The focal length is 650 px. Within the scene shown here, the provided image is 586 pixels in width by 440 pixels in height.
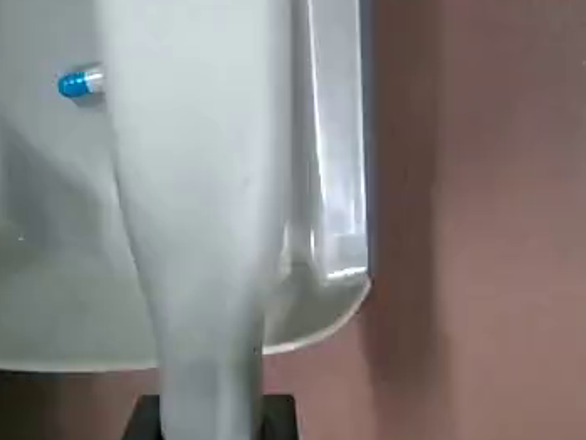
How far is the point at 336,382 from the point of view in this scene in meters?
0.239

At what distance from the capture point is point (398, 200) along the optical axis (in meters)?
0.214

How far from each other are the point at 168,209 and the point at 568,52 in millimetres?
139

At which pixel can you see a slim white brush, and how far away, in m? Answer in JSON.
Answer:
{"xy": [185, 126], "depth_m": 0.116}

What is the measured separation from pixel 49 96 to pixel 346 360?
0.450ft

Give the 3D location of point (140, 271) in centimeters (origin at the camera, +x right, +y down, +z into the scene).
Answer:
(-2.9, 1.0, 12.4)

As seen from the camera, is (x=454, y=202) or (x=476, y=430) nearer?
(x=454, y=202)

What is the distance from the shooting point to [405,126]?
20.5 centimetres

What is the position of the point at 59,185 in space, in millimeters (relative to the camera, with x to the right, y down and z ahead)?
(-79, -12, 216)

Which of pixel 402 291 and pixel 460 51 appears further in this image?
pixel 402 291

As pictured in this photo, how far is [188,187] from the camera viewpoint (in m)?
0.119

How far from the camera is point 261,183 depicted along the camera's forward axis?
0.397 feet

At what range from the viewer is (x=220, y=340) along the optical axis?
12.6cm

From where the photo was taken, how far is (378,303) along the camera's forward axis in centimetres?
22.7

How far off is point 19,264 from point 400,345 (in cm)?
13.5

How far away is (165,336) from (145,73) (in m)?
0.050

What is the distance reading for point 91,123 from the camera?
208 millimetres

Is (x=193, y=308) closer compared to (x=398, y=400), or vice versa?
(x=193, y=308)
